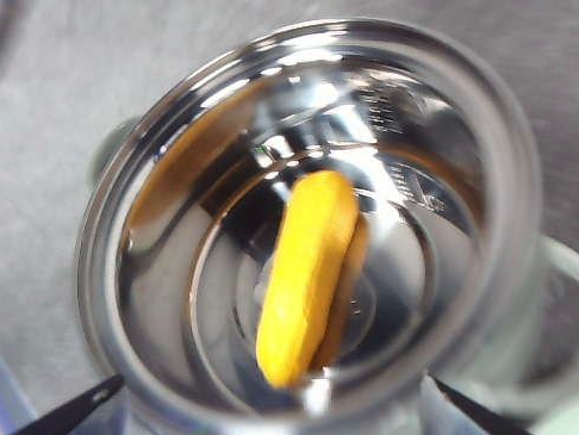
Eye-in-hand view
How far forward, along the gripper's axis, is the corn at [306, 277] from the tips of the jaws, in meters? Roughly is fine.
around 0.16 meters
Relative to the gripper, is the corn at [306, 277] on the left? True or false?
false
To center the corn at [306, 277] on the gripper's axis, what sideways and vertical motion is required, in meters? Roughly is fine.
right: 0.02 meters, then down: 0.03 meters
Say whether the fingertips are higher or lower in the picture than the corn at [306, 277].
lower
